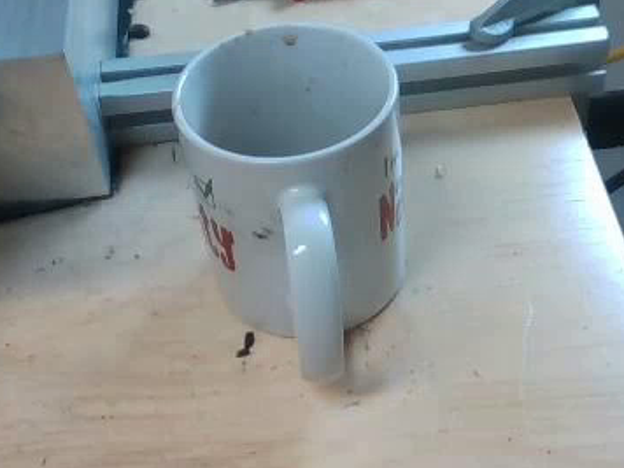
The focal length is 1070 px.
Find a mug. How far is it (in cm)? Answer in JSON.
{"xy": [293, 172], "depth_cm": 36.4}
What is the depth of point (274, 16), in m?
0.589
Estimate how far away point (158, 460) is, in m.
0.401
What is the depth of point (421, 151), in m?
0.509
